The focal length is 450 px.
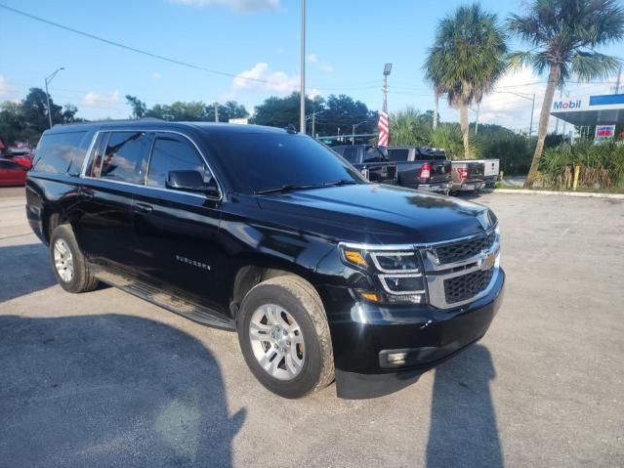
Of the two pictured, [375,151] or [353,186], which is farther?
[375,151]

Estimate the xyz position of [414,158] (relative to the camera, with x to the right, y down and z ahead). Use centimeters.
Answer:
(320, -234, 1394)

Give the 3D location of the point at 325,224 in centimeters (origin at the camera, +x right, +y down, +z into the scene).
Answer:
(9, -6, 289)

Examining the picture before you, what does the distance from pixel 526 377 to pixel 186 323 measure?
3.11 meters

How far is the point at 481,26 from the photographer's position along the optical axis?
2091 cm

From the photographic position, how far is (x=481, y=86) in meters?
21.2

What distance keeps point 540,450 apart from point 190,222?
2887mm

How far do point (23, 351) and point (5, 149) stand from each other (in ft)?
131

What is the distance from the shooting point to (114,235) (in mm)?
4482

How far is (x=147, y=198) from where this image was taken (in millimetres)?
4034

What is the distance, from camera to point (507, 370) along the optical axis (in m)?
3.57

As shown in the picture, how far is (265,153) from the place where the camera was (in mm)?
4007

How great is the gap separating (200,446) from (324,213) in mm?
1618

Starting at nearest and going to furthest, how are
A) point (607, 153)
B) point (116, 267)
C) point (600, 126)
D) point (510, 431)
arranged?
1. point (510, 431)
2. point (116, 267)
3. point (607, 153)
4. point (600, 126)

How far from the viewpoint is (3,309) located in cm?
489

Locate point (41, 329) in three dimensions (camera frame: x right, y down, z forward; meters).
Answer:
(-2.63, 0.93, 4.34)

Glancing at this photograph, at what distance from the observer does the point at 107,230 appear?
180 inches

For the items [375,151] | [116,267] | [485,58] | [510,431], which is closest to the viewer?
[510,431]

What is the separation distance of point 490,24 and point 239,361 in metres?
22.2

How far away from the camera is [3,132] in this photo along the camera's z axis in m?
62.3

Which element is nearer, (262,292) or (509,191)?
(262,292)

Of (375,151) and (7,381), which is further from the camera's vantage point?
(375,151)

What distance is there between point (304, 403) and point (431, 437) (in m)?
0.88
